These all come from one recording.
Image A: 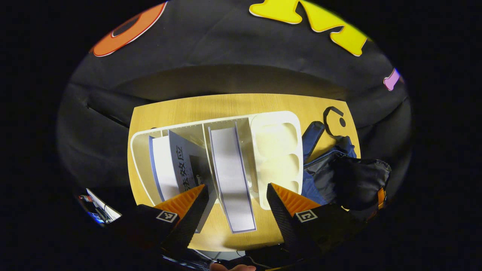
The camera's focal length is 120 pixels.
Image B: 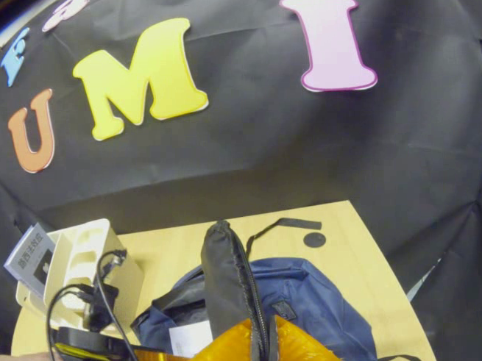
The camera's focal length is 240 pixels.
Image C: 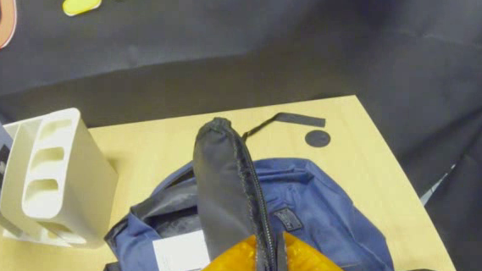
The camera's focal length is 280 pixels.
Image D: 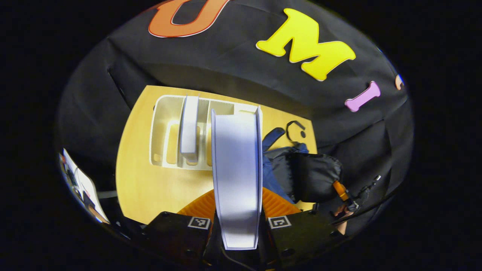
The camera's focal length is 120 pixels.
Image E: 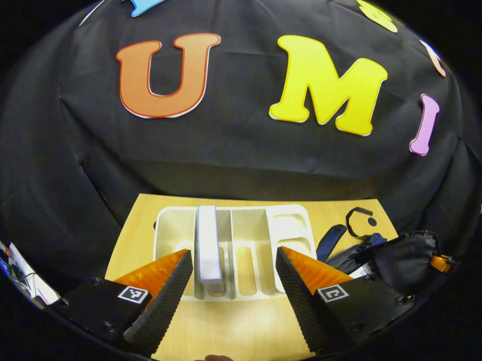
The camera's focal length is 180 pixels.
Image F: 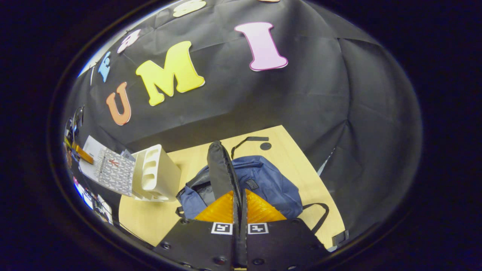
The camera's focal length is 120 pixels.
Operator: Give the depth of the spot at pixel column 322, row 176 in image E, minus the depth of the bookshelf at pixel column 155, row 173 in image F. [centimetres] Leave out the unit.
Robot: 14.8
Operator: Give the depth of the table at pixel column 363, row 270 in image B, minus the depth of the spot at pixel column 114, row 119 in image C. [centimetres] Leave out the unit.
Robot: -31.1
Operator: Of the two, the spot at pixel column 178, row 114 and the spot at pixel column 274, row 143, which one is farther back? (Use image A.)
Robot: spot at pixel column 178, row 114
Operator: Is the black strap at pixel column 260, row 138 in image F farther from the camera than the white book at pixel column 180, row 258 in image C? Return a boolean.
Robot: True
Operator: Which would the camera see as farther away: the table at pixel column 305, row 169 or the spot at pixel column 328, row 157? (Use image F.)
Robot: spot at pixel column 328, row 157
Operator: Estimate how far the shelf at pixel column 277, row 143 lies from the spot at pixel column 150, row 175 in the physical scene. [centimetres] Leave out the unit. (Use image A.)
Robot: 28.6
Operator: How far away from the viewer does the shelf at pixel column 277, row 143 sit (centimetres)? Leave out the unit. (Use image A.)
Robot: 19.9
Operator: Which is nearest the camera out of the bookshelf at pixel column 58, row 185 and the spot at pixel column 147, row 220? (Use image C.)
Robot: bookshelf at pixel column 58, row 185
